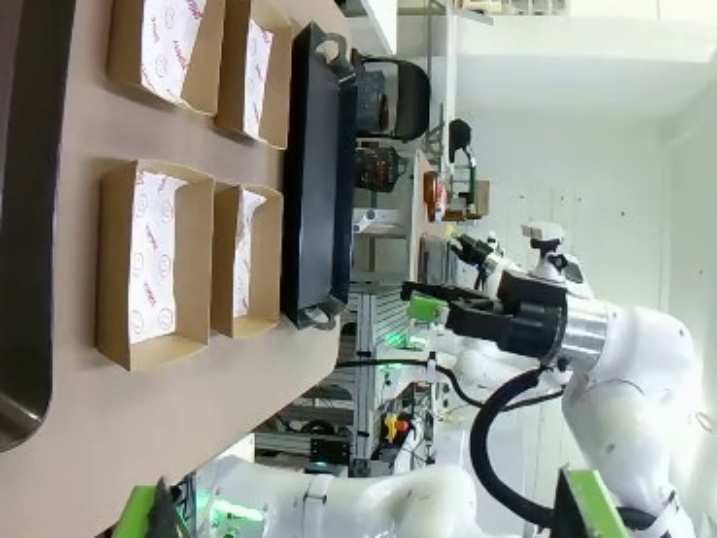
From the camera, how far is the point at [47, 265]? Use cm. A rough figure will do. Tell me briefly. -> It's 36 centimetres away.
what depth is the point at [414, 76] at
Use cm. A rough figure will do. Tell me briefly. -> Maybe 365 centimetres.
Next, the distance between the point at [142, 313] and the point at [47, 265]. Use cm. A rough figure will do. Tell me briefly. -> Close to 17 centimetres.
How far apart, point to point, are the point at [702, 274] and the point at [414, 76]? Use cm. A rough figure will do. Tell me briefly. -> The distance is about 217 centimetres.
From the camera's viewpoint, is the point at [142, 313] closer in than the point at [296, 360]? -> yes
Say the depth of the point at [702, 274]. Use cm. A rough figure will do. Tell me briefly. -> Roughly 405 centimetres.
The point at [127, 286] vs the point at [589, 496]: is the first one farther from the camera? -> yes
